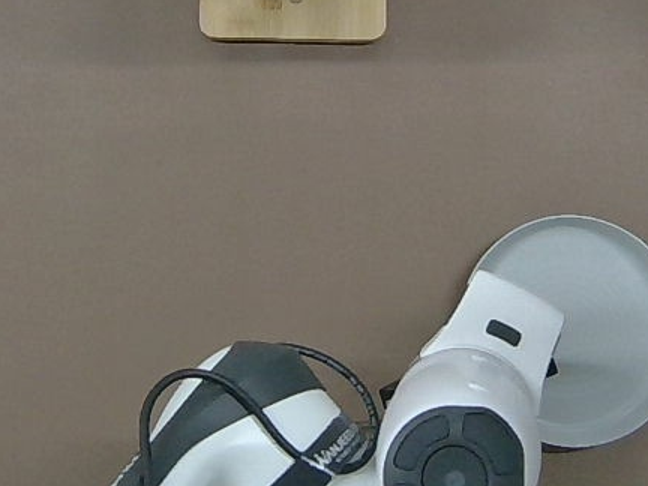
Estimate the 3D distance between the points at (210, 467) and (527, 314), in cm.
22.3
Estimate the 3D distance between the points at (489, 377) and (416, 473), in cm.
7.7
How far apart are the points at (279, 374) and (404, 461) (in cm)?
9.7
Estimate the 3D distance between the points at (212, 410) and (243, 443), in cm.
2.4
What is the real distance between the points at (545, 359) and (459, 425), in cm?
15.1
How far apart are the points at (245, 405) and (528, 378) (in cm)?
18.5
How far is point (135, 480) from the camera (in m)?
0.506
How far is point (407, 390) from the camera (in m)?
0.546
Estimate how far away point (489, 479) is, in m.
0.499
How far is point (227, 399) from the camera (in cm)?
55.1
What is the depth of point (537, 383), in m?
0.634
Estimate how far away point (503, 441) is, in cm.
50.5
